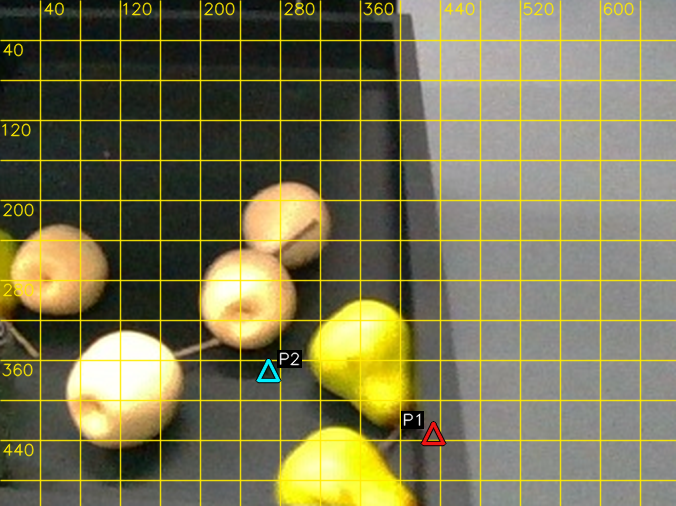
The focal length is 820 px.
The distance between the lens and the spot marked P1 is 50.1 cm.
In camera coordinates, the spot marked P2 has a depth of 64.9 cm.
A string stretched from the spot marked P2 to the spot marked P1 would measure 18.6 cm.
